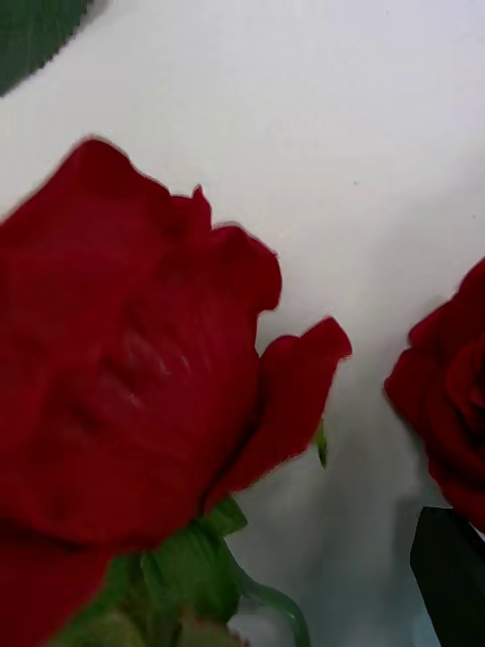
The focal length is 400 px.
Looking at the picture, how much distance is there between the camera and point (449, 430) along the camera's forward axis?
0.10 meters

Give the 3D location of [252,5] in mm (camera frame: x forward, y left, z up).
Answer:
(118, -4, 96)

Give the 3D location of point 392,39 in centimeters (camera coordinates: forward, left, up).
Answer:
(12.7, -4.9, 9.2)

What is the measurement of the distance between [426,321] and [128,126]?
0.342ft

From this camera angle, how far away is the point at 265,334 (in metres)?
0.12

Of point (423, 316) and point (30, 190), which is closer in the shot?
point (30, 190)

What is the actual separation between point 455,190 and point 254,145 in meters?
0.07

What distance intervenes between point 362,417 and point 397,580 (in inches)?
2.07

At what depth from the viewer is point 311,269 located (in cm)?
11.7

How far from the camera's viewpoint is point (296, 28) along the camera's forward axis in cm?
12.0

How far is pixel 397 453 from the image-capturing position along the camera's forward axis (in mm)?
121

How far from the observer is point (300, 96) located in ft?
0.39

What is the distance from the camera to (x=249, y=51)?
117 mm

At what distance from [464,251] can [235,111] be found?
0.277 ft

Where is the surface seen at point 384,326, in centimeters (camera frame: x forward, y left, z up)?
(12.1, -4.4, -0.1)

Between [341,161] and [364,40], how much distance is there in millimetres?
41

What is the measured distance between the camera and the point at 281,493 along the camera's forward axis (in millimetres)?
115

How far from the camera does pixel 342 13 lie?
12.3cm

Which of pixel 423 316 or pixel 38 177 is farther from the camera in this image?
pixel 423 316
